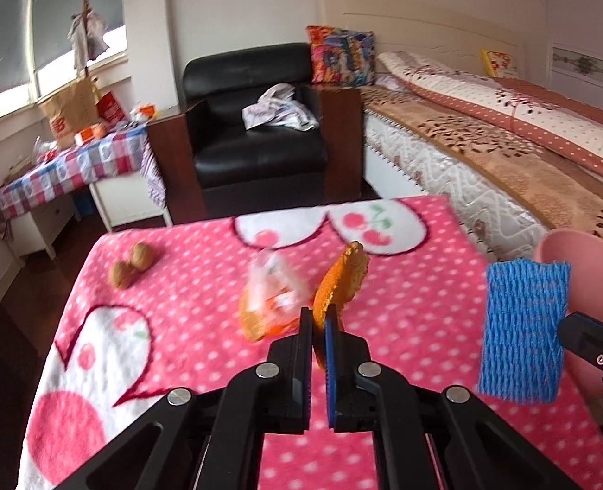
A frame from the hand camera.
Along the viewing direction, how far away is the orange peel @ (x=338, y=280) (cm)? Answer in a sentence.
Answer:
Relative to the camera, the orange peel @ (x=338, y=280) sits at a depth of 11.4 cm.
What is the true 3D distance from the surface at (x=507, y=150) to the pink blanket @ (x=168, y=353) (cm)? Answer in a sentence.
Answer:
distance from the surface at (x=507, y=150) to the pink blanket @ (x=168, y=353) is roughly 77.4 cm
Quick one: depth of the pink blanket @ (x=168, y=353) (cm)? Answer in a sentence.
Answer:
From the viewpoint of this photo, the pink blanket @ (x=168, y=353) is 23.0 cm away.
